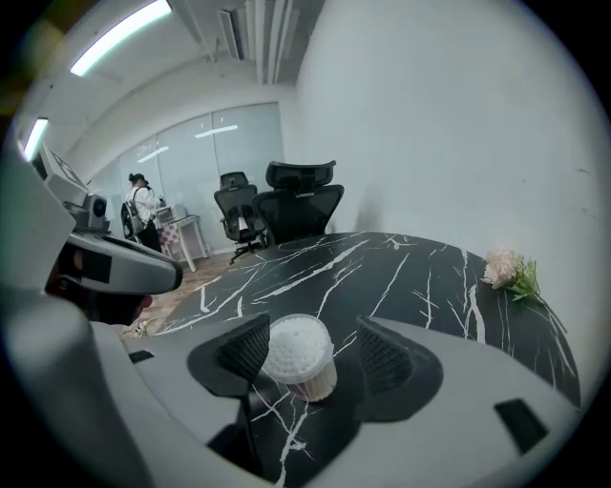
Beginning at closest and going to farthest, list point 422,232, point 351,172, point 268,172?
point 422,232 → point 268,172 → point 351,172

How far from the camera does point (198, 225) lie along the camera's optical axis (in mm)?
2237

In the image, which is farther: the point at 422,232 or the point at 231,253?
the point at 231,253

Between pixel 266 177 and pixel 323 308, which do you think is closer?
pixel 323 308

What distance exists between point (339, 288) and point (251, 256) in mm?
304

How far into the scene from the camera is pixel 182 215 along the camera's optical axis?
1.99 metres

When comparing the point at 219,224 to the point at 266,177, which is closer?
the point at 266,177

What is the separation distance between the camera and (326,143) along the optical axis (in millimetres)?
1194

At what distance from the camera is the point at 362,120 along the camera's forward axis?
2.145 feet

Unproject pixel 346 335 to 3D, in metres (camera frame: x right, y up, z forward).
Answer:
(0.052, -0.122, 0.174)

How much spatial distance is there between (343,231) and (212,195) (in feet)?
7.45

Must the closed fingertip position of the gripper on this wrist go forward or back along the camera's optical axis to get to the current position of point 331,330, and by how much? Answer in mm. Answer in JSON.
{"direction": "forward", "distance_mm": 79}

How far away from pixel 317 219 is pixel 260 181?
1.85 meters

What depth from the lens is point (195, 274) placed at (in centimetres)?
190.5

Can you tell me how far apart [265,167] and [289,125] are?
835mm

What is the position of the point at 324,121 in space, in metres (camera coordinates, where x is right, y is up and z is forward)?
(0.154, 1.192, 1.114)

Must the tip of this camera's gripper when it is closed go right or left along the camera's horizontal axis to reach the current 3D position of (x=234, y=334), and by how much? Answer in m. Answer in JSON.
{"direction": "left", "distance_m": 0.028}

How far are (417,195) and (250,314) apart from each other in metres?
0.68

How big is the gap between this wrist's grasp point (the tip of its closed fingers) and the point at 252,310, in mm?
169

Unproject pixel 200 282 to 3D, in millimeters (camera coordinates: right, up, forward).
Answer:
(-1498, -508, 1719)

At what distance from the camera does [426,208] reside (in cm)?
45.3

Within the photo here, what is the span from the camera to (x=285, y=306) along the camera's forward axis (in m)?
0.24

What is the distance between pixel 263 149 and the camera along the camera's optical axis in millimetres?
2076

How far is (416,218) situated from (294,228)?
0.69 metres

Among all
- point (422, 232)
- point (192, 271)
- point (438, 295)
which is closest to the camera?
point (438, 295)

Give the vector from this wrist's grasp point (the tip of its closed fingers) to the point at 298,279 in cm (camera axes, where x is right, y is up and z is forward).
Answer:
(-1.4, -2.0, 20.2)

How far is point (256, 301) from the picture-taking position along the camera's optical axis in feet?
0.84
